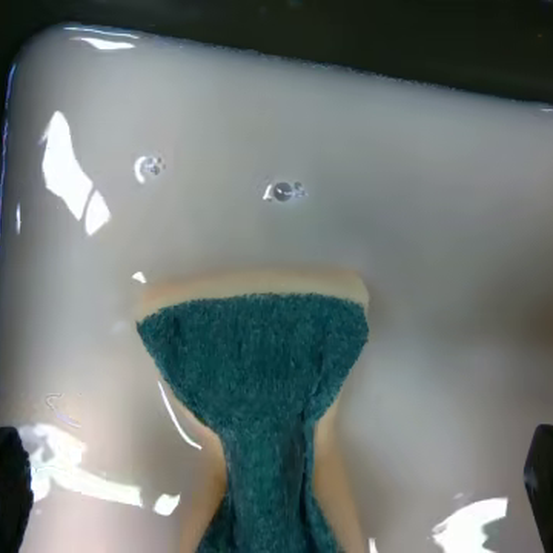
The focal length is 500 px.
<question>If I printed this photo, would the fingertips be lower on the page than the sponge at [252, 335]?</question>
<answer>yes</answer>
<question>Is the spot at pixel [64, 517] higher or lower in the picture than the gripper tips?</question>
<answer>lower</answer>
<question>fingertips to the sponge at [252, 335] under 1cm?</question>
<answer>no</answer>
